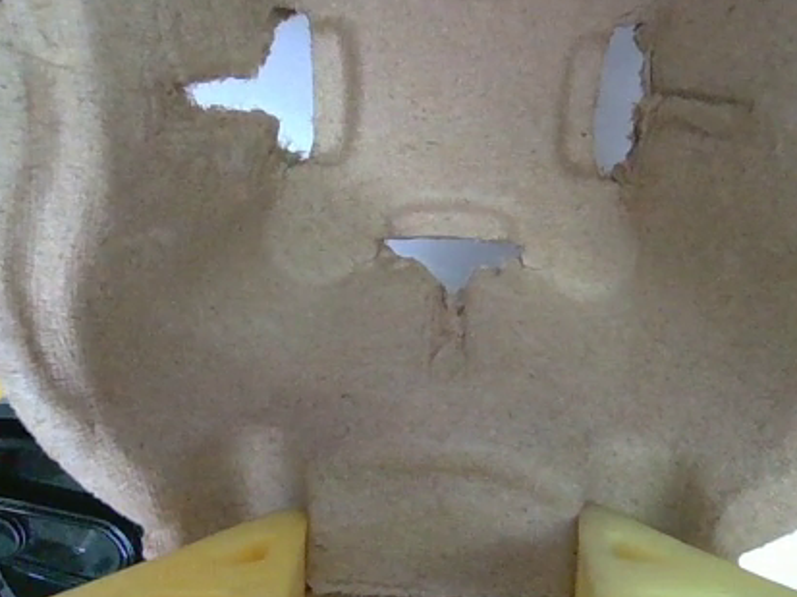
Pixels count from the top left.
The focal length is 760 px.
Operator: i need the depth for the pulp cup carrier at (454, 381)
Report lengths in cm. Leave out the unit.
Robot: 9.2
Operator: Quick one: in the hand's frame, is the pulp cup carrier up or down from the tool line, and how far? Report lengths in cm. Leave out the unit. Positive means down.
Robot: -2.0
